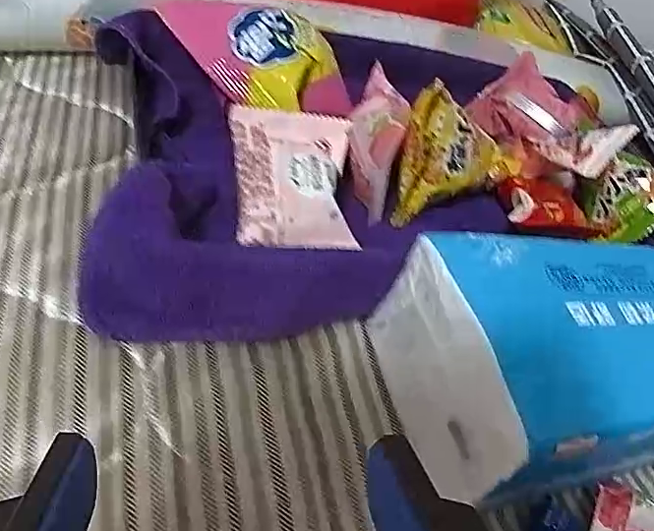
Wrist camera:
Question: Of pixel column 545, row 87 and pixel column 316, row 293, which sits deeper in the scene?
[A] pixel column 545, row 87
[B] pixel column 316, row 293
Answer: [A] pixel column 545, row 87

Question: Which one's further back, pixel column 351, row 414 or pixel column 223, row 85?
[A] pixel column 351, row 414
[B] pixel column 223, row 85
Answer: [B] pixel column 223, row 85

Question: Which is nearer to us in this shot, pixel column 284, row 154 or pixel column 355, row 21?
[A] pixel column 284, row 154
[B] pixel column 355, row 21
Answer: [A] pixel column 284, row 154

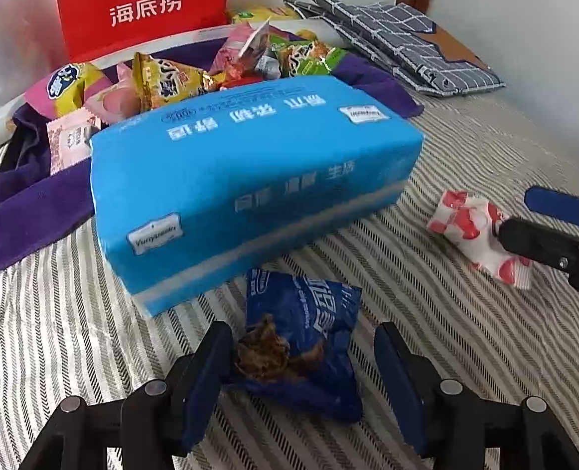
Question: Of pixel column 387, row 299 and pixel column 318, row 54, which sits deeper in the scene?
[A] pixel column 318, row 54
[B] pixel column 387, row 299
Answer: [A] pixel column 318, row 54

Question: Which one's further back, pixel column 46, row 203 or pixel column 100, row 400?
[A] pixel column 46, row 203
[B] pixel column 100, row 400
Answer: [A] pixel column 46, row 203

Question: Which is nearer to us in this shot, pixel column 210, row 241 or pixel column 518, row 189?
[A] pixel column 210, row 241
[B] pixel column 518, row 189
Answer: [A] pixel column 210, row 241

